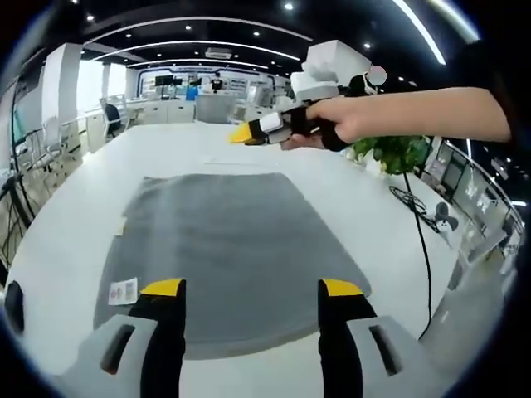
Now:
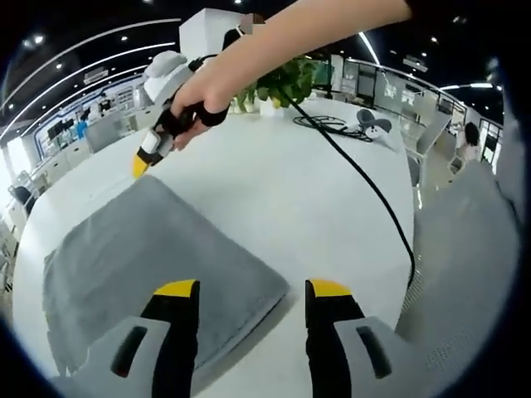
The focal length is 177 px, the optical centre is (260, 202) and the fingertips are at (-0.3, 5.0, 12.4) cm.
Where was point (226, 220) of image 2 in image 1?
[338, 236]
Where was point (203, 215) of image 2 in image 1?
[326, 225]
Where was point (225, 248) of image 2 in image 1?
[339, 253]
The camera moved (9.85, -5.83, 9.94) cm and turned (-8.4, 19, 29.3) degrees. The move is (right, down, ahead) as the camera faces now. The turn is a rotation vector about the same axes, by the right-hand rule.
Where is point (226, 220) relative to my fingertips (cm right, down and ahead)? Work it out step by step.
In image 1: (338, 236)
Lens distortion: too large to triangulate
Estimated depth ≈ 23.6 cm
Right of the camera ≈ -4.5 cm
Down from the camera ≈ 2.6 cm
Offset = (right, down, depth) - fingertips = (-4.5, 2.6, 23.6) - (-0.3, 5.0, 12.4) = (-4.2, -2.4, 11.2) cm
Between the fingers? no
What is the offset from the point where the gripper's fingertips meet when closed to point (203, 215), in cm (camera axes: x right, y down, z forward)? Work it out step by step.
In image 1: (326, 225)
Lens distortion: too large to triangulate
Estimated depth ≈ 24.3 cm
Right of the camera ≈ -8.1 cm
Down from the camera ≈ 2.0 cm
Offset = (right, down, depth) - fingertips = (-8.1, 2.0, 24.3) - (-0.3, 5.0, 12.4) = (-7.8, -3.0, 11.9) cm
Between the fingers? no
